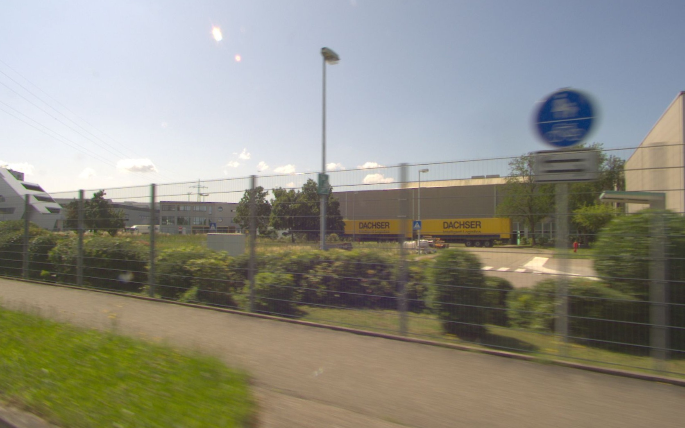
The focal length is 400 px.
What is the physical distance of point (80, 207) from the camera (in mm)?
8700

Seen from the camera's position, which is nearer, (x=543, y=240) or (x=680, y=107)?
(x=680, y=107)

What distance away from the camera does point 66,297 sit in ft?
24.3

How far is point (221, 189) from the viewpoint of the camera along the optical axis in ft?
22.0

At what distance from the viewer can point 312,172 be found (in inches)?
226

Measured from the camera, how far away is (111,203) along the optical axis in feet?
26.7

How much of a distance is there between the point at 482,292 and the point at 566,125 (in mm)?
2842

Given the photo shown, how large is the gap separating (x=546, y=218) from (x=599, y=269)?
68.2 m

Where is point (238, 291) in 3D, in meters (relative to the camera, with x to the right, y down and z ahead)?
(-2.52, 1.81, 9.61)

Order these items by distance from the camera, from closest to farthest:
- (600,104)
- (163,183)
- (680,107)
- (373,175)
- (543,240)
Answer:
(600,104), (373,175), (163,183), (680,107), (543,240)

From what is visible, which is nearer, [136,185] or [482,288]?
[482,288]

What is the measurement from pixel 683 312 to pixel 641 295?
0.66 meters

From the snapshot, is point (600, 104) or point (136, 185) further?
point (136, 185)

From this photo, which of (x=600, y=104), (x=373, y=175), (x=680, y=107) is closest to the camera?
(x=600, y=104)

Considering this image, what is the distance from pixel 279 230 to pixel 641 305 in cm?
552

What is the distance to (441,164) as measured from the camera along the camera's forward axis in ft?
15.9

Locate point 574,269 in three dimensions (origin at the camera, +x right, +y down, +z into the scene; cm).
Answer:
(1522, 350, 2707)

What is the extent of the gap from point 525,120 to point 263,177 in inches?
142

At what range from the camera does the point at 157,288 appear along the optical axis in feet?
30.2

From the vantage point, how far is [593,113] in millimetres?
4188

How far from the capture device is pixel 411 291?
827 centimetres

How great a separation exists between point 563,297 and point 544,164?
114 inches

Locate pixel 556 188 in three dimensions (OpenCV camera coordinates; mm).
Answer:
(2404, -275, 4636)
